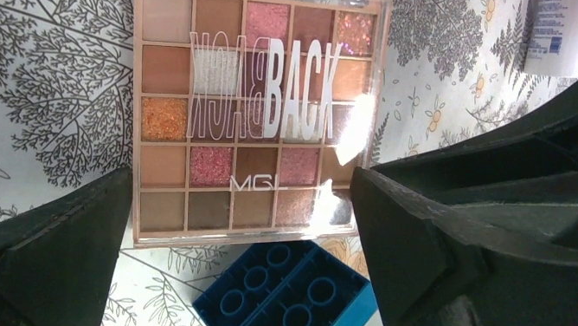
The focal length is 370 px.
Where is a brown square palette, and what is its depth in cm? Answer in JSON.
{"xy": [257, 65], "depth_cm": 14.3}
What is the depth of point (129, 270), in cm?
16.3
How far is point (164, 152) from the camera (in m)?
0.143
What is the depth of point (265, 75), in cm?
14.5
